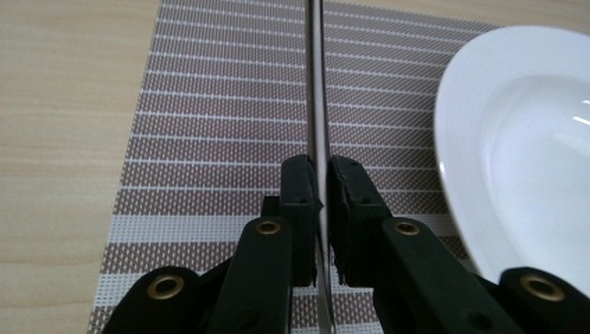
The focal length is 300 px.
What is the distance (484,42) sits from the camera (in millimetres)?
162

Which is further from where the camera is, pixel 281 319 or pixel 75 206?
pixel 75 206

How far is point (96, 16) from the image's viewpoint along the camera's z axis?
16.4cm

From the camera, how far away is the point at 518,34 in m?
0.173

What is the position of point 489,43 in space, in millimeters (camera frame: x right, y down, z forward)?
(106, -67, 163)

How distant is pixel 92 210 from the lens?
0.121 m

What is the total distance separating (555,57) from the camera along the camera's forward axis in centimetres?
17.7

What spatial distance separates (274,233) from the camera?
0.230 ft

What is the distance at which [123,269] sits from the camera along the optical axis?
11.4cm

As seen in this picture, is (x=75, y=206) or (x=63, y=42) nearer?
(x=75, y=206)

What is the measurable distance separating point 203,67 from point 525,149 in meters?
0.186

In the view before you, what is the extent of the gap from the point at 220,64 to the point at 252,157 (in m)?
0.060

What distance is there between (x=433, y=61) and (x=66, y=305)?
232mm

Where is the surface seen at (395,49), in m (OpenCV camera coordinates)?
(0.067, -0.078, 0.199)

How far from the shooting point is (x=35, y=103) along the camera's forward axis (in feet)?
0.446

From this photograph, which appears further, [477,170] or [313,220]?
[477,170]

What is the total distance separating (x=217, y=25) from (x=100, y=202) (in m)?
0.117

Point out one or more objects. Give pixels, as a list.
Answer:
- thin metal knife [316,84]
